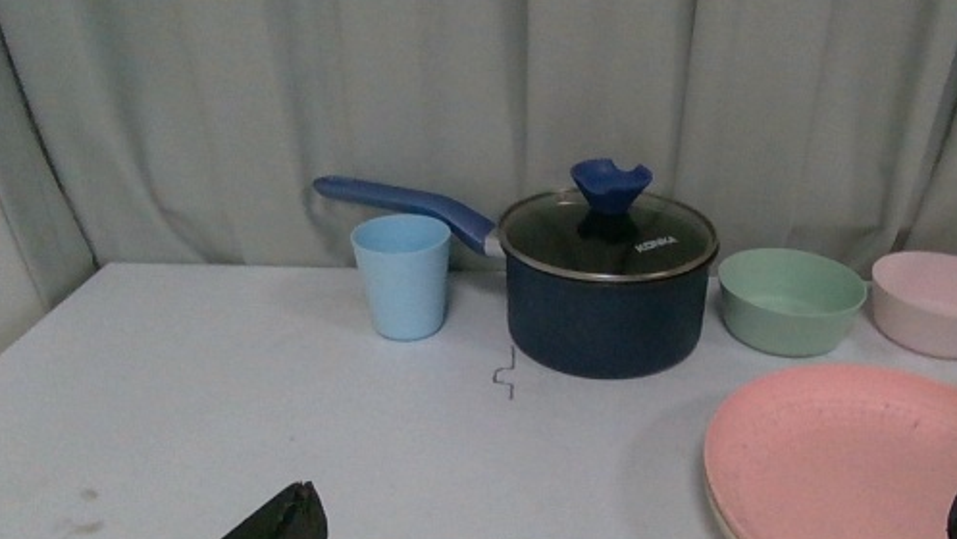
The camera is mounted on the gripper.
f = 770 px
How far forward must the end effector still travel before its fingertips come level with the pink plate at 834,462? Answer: around 303 mm
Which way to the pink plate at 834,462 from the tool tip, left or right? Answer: right
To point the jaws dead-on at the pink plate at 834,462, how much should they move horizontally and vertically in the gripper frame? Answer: 173 mm right and 249 mm down
